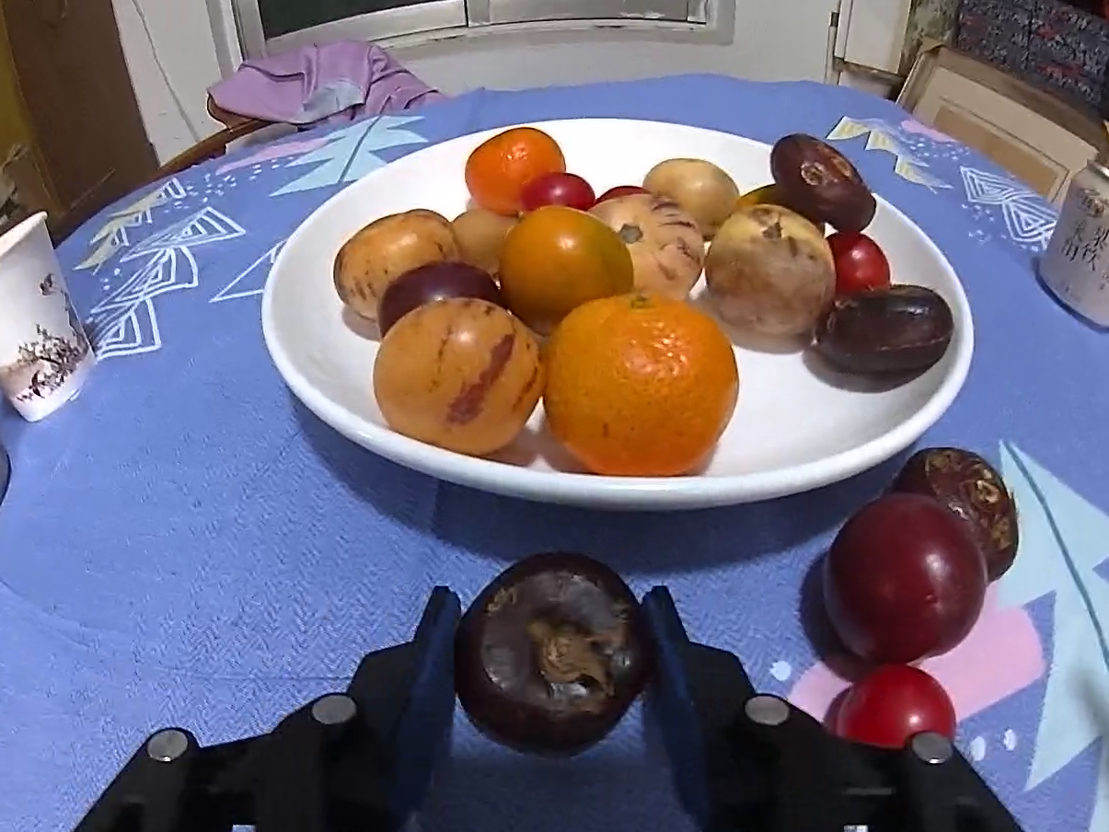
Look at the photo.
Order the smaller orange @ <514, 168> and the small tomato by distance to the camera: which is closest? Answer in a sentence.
Of the smaller orange @ <514, 168> and the small tomato, the lower depth value goes to the small tomato.
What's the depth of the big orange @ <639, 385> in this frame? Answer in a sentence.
The big orange @ <639, 385> has a depth from the camera of 4.6 in.
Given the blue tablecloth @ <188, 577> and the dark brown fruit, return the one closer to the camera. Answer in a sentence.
Out of the blue tablecloth and the dark brown fruit, closest to the camera is the dark brown fruit.
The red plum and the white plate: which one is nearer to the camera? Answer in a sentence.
Checking the red plum against the white plate, the one with less depth is the red plum.
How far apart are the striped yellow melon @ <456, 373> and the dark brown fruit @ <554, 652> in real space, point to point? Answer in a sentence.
A string stretched from the striped yellow melon to the dark brown fruit would measure 2.3 in.
